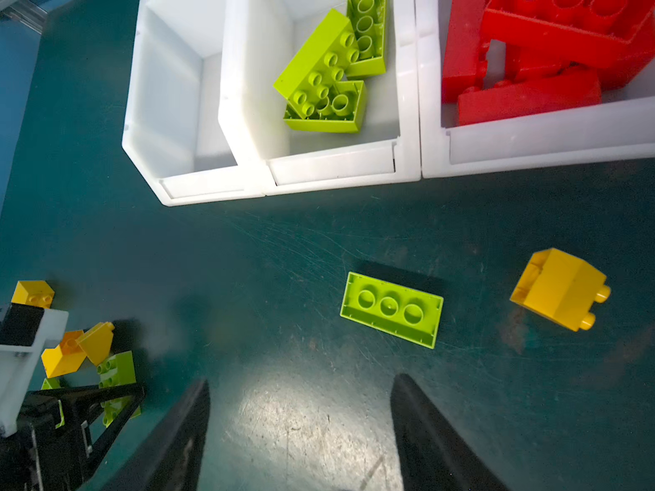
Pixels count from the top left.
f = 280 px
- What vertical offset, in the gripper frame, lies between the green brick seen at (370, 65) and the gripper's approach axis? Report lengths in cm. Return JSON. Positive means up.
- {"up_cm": 10.4}
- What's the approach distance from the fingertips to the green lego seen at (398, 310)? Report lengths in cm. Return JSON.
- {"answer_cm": 9.5}
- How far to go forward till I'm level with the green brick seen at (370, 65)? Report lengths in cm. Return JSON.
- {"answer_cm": 19.4}
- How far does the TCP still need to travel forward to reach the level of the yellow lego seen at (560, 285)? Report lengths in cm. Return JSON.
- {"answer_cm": 6.0}
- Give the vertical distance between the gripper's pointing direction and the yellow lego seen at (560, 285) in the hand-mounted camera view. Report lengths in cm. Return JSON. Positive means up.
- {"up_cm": 0.4}
